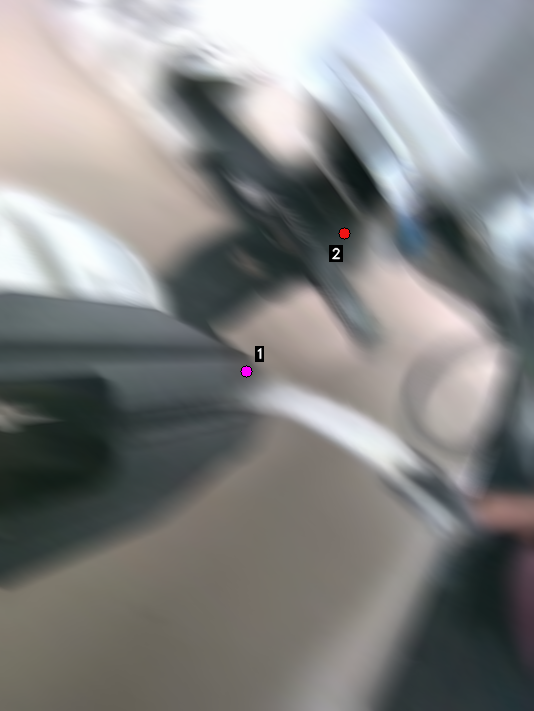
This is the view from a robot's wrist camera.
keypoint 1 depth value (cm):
7.9
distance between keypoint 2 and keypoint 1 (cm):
10.7
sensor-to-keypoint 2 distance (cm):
16.8
